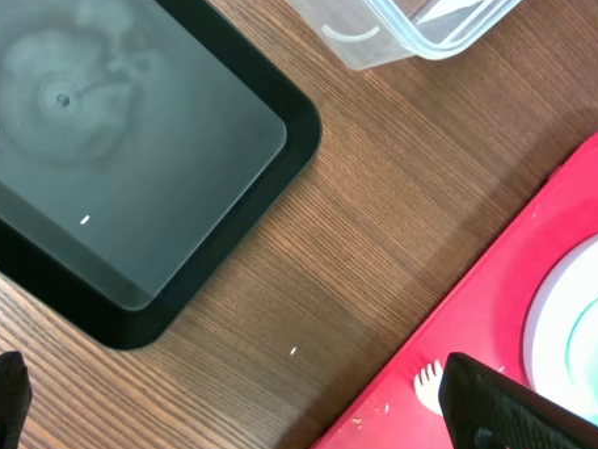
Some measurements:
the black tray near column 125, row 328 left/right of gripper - Left
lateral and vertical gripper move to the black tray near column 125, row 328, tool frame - Left: 7.3 cm and down: 11.1 cm
